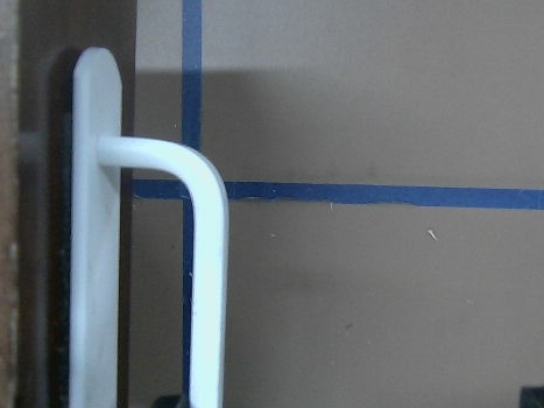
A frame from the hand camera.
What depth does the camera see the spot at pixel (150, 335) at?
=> 28.6 cm
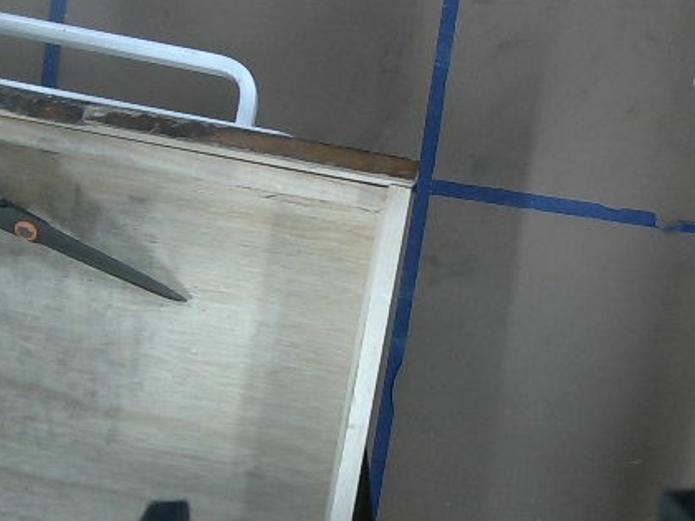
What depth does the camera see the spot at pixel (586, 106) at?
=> 48.1 cm
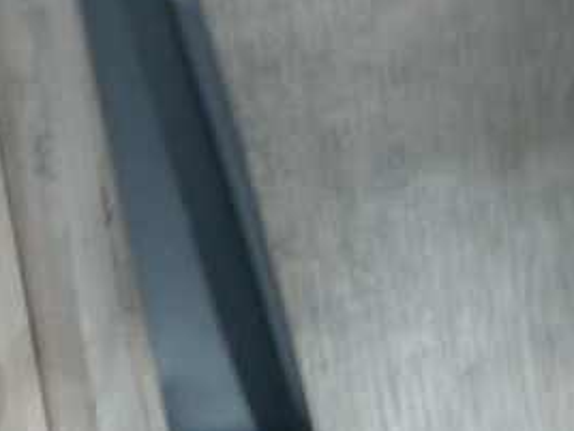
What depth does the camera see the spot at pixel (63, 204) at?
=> 19.0 cm
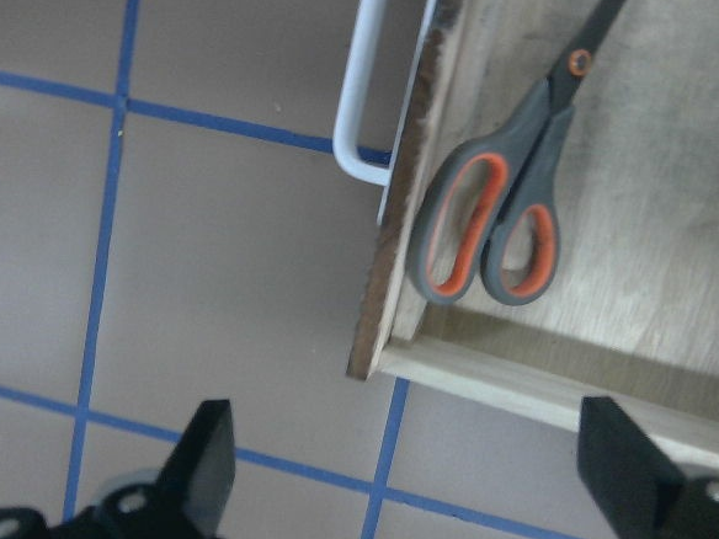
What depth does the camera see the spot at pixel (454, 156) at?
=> 24.9 cm
